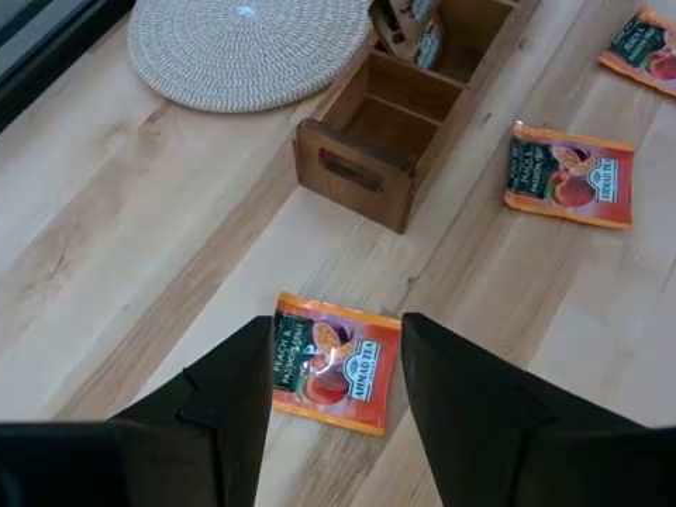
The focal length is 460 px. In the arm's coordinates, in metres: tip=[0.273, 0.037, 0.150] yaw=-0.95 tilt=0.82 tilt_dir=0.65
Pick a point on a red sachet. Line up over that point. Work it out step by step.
Red sachet: at (334, 362)
Going straight down, the gripper lands at: (329, 421)
Error right in the image: about 0.004 m
Error up in the image: about 0.031 m
Image right, in the arm's axes = (cos(yaw), sin(yaw)) = (cos(-0.95), sin(-0.95)) = (0.582, -0.813)
Image up, in the arm's axes = (-sin(yaw), cos(yaw)) = (0.813, 0.582)
Move = error right * image right + error up * image up = 0.004 * (0.582, -0.813) + 0.031 * (0.813, 0.582) = (0.028, 0.015) m
Goal = tip + move = (0.273, 0.037) + (0.028, 0.015) = (0.301, 0.052) m
Distance to move = sqrt(0.028^2 + 0.015^2) = 0.032 m
Lined up before moving (within 0.02 m)? 0.032 >= 0.02, so no
